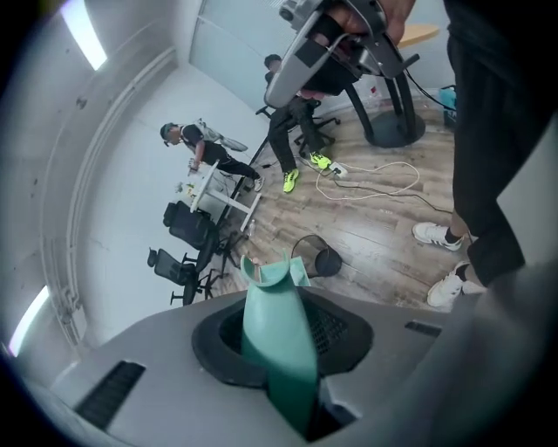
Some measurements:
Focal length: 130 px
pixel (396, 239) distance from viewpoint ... 0.62 metres
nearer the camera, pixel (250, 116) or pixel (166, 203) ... Pixel (166, 203)
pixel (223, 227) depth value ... 2.59 metres
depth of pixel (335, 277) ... 0.80 metres
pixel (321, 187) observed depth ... 1.18 metres
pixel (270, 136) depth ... 1.25 metres
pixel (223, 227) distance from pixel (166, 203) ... 1.25 metres
